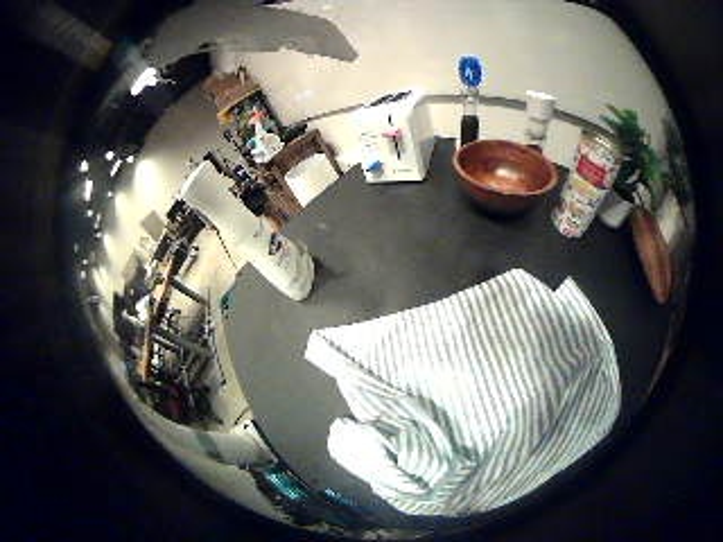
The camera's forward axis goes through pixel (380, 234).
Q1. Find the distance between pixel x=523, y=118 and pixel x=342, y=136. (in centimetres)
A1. 100

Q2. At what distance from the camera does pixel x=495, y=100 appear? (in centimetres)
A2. 38

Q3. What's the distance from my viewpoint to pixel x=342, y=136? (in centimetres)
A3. 102

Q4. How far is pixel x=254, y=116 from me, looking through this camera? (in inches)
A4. 29

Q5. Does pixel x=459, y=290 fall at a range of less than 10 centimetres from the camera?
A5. no

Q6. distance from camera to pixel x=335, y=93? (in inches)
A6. 30

